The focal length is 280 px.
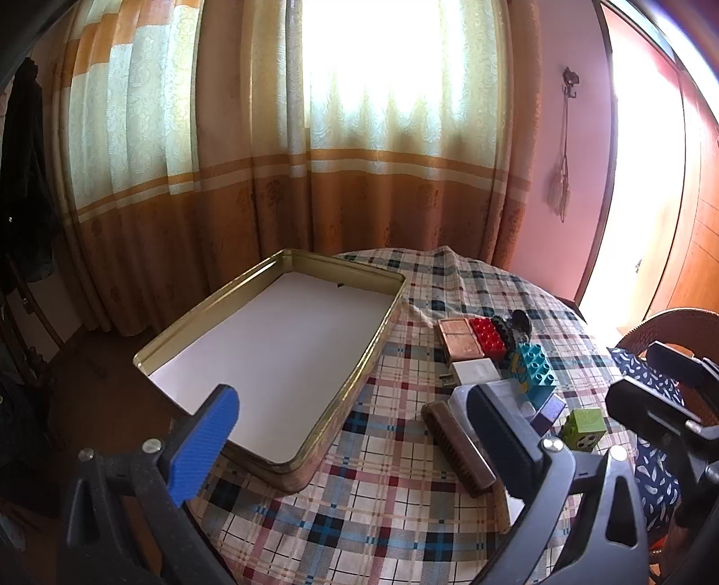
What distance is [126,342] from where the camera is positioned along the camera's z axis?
3.578 ft

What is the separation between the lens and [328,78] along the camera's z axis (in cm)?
52.3

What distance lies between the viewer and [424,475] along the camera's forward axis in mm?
187

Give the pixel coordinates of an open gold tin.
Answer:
(387, 333)

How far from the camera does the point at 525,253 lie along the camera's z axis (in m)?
0.84

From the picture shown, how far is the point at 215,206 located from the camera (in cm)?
64.2

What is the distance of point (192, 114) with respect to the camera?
514 millimetres

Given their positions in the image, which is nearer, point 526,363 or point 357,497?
point 357,497

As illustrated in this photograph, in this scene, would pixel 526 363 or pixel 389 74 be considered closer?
pixel 526 363

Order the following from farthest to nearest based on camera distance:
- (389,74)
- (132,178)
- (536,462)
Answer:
(132,178) → (389,74) → (536,462)

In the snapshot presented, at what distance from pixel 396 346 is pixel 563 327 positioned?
0.28 meters

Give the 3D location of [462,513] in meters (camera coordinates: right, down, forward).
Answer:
(0.084, 0.156, 0.153)

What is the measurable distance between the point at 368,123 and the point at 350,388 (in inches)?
26.26

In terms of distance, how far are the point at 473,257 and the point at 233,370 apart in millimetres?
725

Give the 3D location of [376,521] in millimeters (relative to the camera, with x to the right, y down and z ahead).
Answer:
(18, 153, 153)

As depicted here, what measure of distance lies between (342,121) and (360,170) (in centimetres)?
15.2

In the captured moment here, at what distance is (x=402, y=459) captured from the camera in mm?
202

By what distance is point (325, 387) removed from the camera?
0.832 feet
